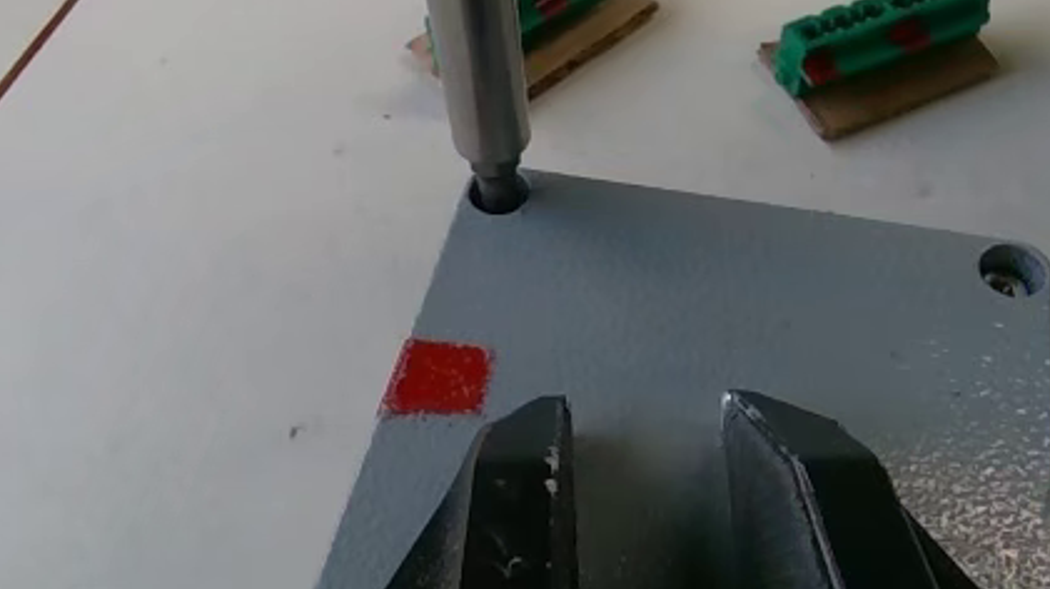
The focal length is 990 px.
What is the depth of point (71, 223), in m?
0.200
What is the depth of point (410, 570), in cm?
7.5
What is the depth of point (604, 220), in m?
0.120
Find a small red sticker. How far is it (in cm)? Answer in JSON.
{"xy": [442, 375], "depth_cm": 10.9}
